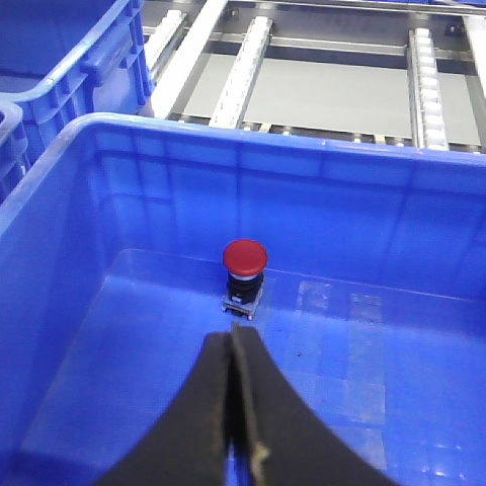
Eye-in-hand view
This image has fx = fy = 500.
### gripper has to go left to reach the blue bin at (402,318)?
no

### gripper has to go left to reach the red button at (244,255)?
no

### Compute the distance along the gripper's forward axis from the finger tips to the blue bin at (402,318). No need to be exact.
roughly 31 centimeters

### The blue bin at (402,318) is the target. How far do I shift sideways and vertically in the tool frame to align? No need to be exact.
right: 16 centimeters, down: 17 centimeters

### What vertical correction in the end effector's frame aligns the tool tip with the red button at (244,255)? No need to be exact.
down: 10 centimeters

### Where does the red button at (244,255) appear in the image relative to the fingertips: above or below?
above

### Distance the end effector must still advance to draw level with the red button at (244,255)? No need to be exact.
roughly 29 centimeters

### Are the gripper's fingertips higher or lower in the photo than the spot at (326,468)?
higher

